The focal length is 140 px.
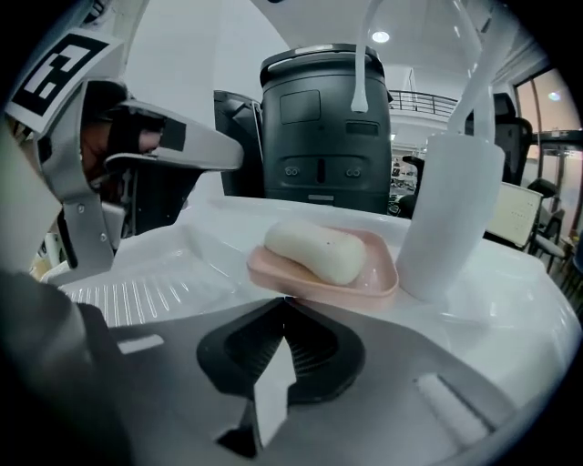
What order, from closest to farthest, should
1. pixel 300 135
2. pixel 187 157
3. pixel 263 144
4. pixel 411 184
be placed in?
pixel 187 157, pixel 300 135, pixel 263 144, pixel 411 184

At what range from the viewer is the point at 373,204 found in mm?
476

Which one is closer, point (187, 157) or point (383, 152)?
point (187, 157)

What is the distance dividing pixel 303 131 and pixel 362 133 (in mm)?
205

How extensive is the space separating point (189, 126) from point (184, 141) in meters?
0.011

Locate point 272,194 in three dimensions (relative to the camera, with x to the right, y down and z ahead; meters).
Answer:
(-0.078, -0.156, 0.593)

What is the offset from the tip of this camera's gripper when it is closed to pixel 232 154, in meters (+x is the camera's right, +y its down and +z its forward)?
(-0.040, -0.115, -0.007)

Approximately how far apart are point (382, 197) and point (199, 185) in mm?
611

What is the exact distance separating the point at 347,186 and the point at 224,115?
698mm

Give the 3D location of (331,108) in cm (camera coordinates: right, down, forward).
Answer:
(14.0, -41.7, 37.2)

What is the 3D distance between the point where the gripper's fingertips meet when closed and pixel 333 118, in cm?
53.9

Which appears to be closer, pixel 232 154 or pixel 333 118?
pixel 232 154

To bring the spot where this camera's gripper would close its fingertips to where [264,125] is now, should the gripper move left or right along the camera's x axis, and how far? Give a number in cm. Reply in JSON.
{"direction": "left", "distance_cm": 10.3}

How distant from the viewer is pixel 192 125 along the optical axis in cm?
6.3

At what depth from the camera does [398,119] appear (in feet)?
10.624

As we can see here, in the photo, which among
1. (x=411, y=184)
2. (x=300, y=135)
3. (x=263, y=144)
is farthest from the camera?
(x=411, y=184)

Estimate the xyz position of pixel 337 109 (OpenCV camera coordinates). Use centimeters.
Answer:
(16.1, -41.2, 36.8)

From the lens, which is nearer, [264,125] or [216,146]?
[216,146]

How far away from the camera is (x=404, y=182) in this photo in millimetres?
2727

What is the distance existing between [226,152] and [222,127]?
71.1 cm

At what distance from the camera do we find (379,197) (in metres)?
0.465

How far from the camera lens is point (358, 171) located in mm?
438

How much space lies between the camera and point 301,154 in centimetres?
47.4

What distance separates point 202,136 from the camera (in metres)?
0.072

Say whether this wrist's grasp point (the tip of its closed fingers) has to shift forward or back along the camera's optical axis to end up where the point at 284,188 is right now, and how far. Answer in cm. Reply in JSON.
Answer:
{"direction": "forward", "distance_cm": 45.0}

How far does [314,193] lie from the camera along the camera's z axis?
0.516 m

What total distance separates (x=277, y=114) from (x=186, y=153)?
0.551 meters
